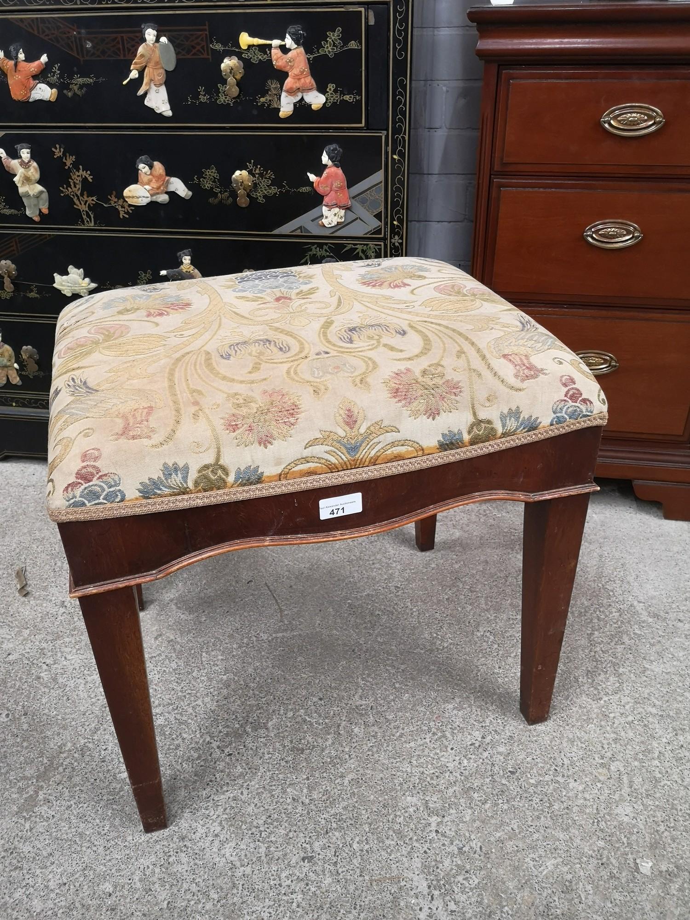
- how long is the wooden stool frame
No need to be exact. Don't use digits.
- Twenty inches.
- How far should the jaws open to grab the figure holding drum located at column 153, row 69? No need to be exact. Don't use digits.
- Two inches.
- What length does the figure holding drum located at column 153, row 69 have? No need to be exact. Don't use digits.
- Five inches.
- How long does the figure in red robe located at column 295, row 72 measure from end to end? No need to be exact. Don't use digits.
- Five inches.
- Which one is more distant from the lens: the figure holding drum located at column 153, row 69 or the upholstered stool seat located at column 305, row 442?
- The figure holding drum.
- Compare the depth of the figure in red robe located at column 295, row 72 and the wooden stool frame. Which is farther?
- The figure in red robe.
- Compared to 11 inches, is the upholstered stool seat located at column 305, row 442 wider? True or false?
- True.
